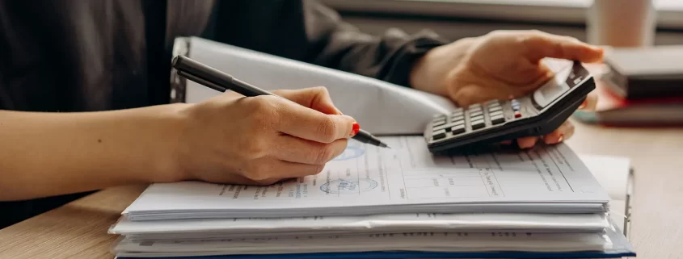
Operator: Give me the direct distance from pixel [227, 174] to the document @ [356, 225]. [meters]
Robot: 0.102 m
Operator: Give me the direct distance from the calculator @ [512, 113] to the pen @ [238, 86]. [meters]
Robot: 0.190 m
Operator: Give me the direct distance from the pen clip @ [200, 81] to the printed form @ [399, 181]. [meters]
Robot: 0.136 m
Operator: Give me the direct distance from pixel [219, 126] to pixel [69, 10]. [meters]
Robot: 0.167 m
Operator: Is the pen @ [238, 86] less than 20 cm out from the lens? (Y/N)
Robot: N
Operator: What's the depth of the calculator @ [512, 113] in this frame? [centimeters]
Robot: 65.9 cm
